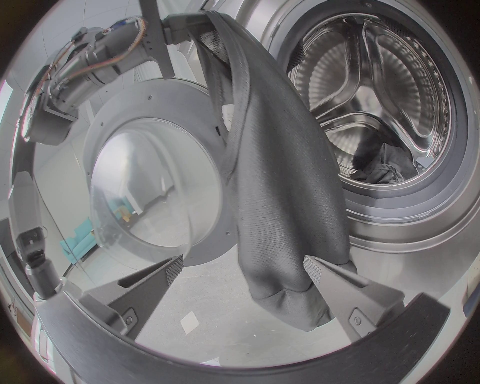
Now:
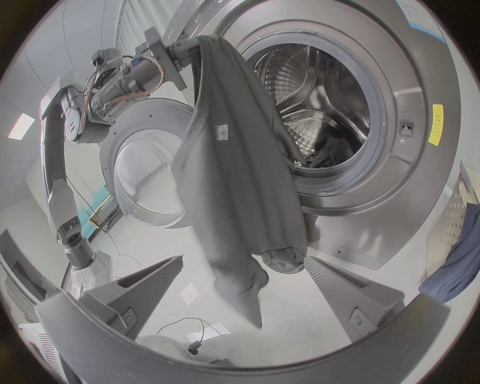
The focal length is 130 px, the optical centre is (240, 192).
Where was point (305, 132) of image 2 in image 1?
[346, 143]
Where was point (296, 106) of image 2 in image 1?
[336, 110]
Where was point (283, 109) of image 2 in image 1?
[320, 115]
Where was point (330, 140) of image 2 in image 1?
[388, 149]
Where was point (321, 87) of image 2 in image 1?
[367, 86]
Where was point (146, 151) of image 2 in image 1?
[137, 151]
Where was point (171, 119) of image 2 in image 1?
[178, 102]
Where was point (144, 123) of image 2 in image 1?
[139, 109]
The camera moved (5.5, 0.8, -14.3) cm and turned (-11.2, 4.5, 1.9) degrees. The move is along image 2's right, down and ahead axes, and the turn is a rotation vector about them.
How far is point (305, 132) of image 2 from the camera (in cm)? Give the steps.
In image 1: (346, 143)
Lens distortion: too large to triangulate
Depth ≈ 48.0 cm
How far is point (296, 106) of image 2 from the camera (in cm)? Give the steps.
In image 1: (336, 110)
Lens distortion: too large to triangulate
Depth ≈ 40.9 cm
